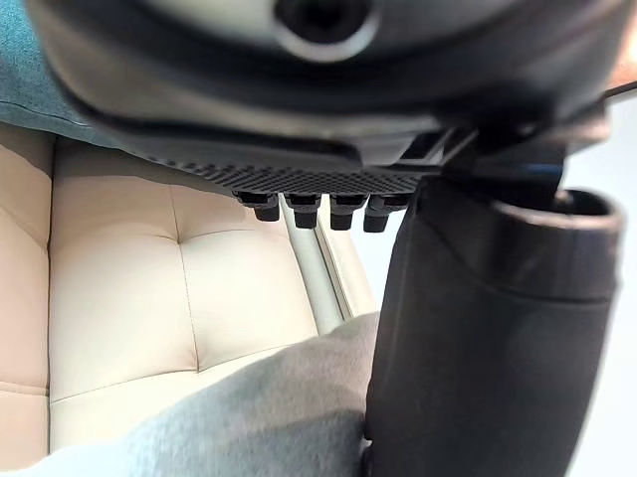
**If you measured straight from the spot at pixel (133, 299) to the grey fabric at (250, 418) with a ruler, what would you get?**
17.7 inches.

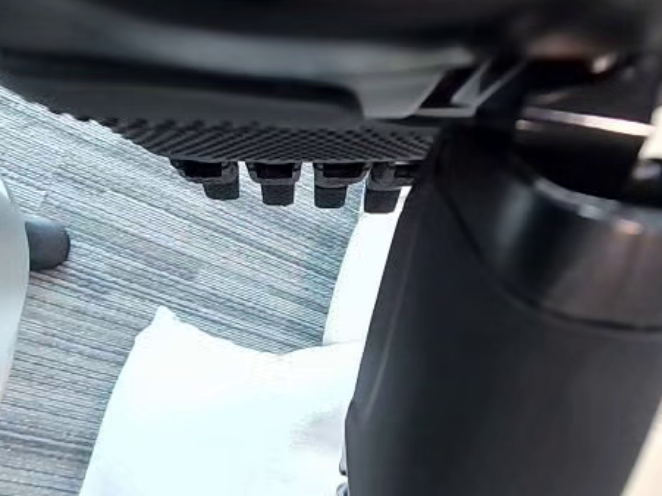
**If you measured straight from the spot at pixel (213, 122) to the spot at pixel (126, 479) with a ruler, what would you get?**
16.4 inches.

